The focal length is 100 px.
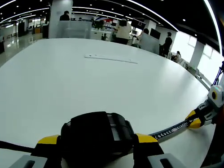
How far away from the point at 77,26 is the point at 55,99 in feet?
3.97

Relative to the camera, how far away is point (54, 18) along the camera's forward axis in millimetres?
3243

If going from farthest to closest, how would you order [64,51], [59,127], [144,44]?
[144,44] > [64,51] > [59,127]

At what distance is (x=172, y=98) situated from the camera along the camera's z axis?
30.5 centimetres

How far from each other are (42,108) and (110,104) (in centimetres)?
14.8

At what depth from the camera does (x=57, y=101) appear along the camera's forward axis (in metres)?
0.18

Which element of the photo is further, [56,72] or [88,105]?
[56,72]

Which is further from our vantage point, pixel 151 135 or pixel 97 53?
pixel 97 53

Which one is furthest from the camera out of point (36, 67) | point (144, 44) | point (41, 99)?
point (144, 44)

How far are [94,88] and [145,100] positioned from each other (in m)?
0.15

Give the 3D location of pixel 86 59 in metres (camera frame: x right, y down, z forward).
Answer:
(-0.106, -0.106, 0.391)

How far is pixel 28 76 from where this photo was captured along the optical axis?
213 millimetres

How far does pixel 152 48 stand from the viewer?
1.49 metres

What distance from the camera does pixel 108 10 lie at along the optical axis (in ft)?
16.45

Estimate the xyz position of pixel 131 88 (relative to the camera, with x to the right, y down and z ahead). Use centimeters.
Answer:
(5.9, 1.3, 28.6)

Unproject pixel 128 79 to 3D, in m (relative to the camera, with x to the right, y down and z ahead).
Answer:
(0.056, -0.015, 0.326)

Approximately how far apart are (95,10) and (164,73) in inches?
262.73

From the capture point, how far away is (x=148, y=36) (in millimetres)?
1427

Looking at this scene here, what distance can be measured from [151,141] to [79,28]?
133.7 centimetres

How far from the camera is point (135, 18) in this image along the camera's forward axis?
555.9 centimetres

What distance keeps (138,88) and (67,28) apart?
1.21m

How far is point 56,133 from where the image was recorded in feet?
0.40

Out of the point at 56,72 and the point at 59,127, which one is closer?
the point at 59,127
